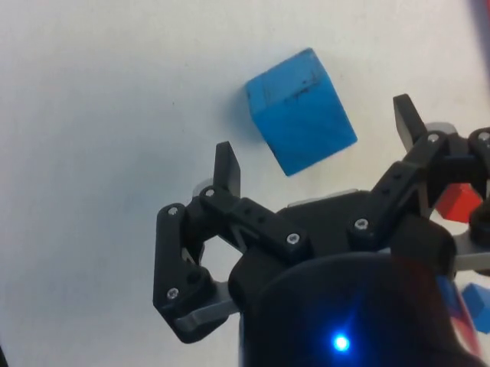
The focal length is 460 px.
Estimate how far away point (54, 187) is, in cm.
34.4
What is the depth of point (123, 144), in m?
0.328
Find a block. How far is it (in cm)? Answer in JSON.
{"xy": [301, 111], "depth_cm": 25.2}
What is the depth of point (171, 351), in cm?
44.9
